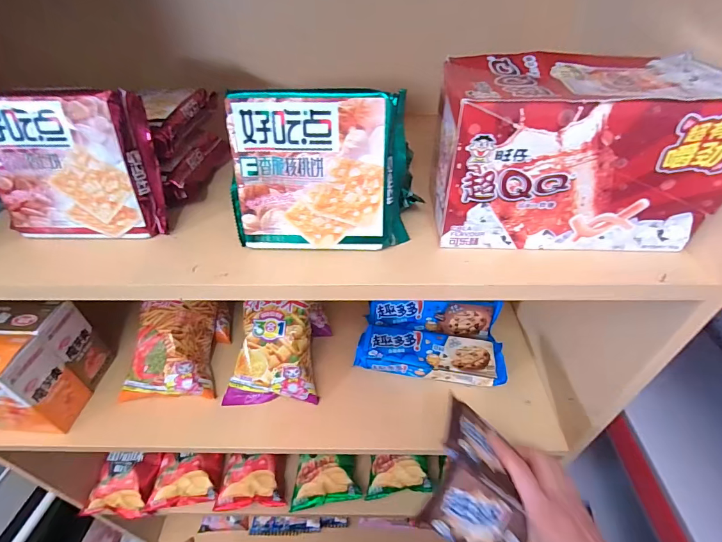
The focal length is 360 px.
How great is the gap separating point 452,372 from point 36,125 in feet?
1.788

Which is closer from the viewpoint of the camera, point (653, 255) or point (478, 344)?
point (653, 255)

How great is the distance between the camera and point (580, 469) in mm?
753

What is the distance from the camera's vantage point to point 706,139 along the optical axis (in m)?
0.240

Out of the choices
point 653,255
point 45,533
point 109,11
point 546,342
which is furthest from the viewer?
point 109,11

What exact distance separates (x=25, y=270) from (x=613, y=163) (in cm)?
53.6

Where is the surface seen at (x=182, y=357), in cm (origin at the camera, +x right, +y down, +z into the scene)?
(-26.5, 12.8, 53.3)

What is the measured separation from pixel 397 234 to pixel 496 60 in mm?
168

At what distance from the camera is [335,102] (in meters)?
0.264

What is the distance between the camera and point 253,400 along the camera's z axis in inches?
21.77

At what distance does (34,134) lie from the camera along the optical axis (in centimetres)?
28.8

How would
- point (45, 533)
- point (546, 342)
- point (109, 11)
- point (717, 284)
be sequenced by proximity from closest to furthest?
1. point (717, 284)
2. point (546, 342)
3. point (45, 533)
4. point (109, 11)

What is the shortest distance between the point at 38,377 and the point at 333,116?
518 mm

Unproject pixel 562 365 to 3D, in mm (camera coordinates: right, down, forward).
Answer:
(284, 133, 503)

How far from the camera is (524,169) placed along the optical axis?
26.1cm

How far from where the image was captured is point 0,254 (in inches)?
13.86

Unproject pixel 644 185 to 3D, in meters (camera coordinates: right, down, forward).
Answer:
(0.209, -0.063, 0.265)

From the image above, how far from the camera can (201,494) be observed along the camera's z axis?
692mm

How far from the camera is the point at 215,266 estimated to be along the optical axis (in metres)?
0.305

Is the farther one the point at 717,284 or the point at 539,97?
the point at 717,284

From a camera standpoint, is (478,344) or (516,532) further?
(478,344)

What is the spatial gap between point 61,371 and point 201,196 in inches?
13.98

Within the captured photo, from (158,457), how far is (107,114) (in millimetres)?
711
